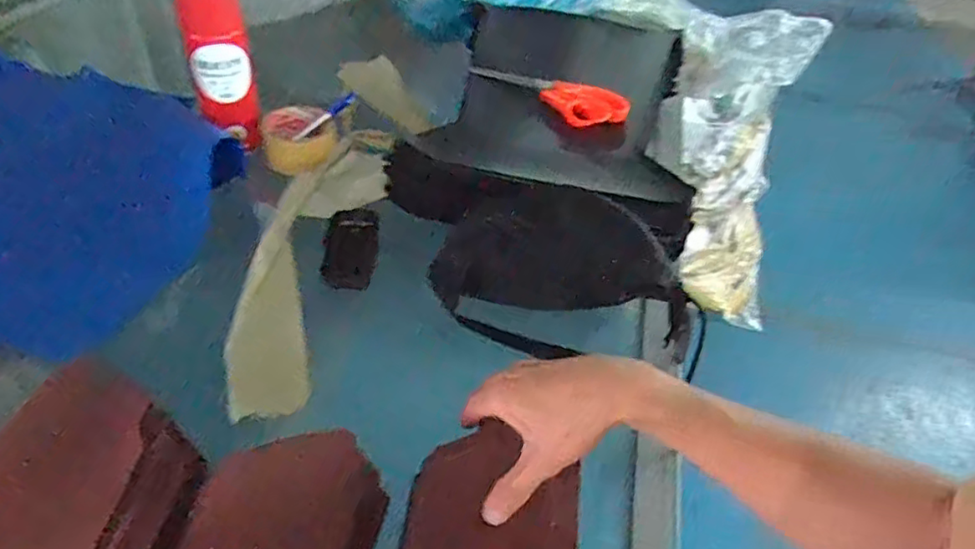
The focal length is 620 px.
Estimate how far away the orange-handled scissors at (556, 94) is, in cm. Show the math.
Edges: (471, 74), (628, 99)
True span across the view ≈ 19.9 cm
Span in pixels = √((628 − 471)² + (99 − 74)²) = 159 px
Distance from the camera = focal length × true span ÷ span in pixels = 620 × 19.9 ÷ 159 = 77.6 cm
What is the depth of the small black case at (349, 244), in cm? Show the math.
Edges: (355, 208), (355, 290)
True span across the view ≈ 8.7 cm
Span in pixels = 290 − 208 = 82 px
Distance from the camera = focal length × true span ÷ span in pixels = 620 × 8.7 ÷ 82 = 65.8 cm
